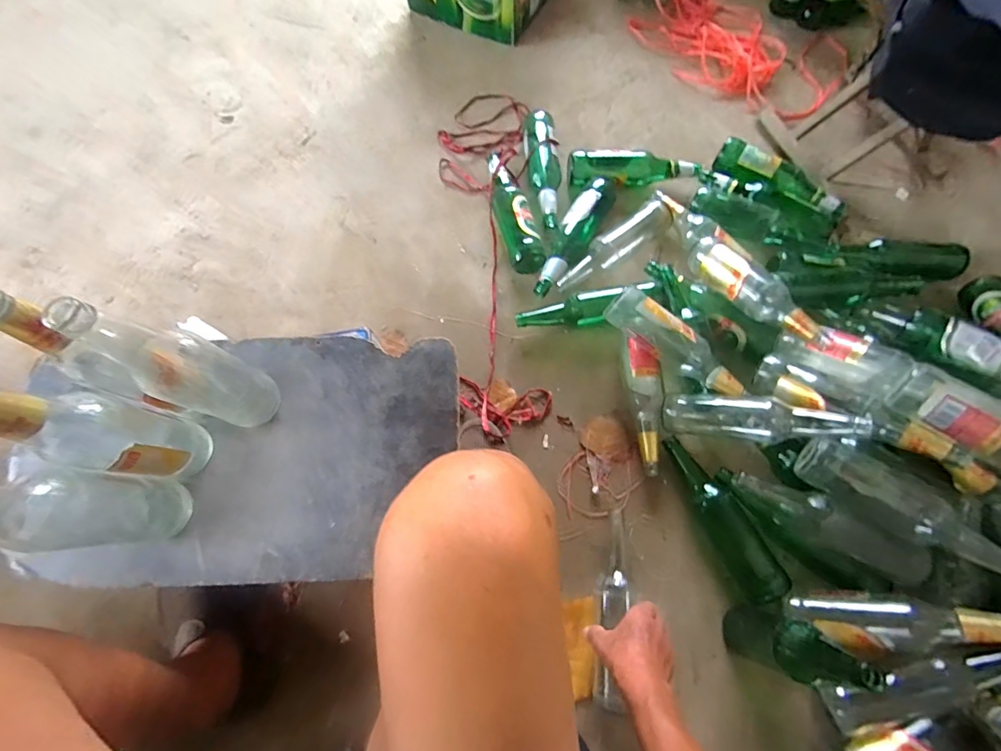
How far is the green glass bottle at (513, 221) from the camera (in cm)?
90.0
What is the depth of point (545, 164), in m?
0.91
